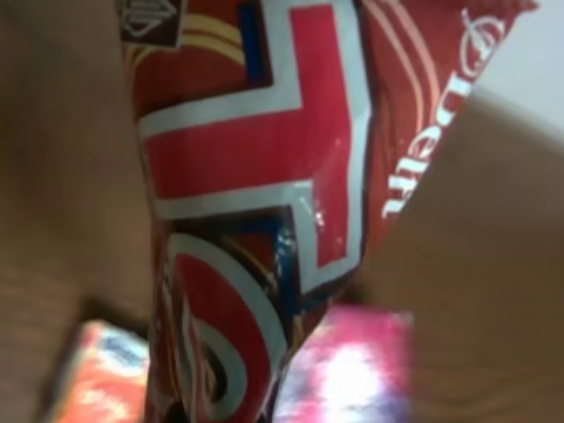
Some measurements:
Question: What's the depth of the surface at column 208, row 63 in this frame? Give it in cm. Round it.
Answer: roughly 7cm

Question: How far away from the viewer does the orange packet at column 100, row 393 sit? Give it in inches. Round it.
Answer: roughly 11in

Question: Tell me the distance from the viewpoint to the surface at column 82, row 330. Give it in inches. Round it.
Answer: roughly 13in

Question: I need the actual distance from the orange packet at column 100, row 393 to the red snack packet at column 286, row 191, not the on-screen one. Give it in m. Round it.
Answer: roughly 0.27m

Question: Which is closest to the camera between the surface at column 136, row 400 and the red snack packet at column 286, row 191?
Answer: the red snack packet at column 286, row 191

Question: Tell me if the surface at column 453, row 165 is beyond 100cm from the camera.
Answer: no

